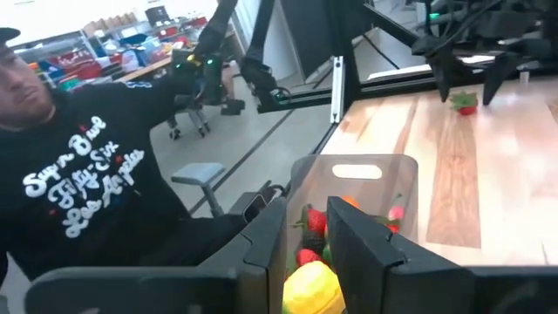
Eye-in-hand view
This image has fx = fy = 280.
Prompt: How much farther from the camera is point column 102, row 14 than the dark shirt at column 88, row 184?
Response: around 10.6 feet

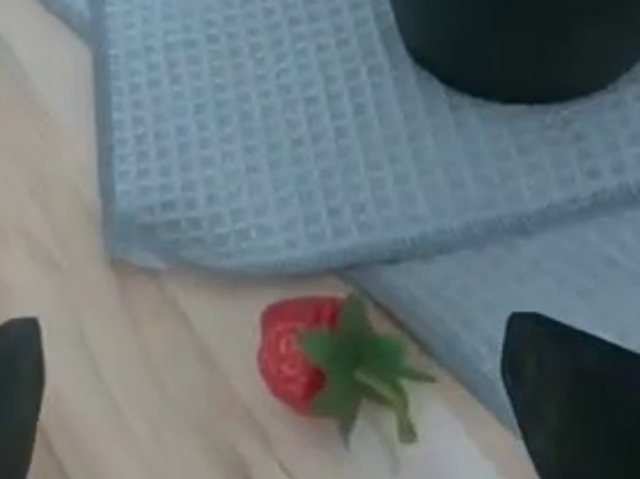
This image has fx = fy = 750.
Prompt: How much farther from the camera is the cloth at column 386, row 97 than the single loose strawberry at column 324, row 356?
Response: around 0.2 feet

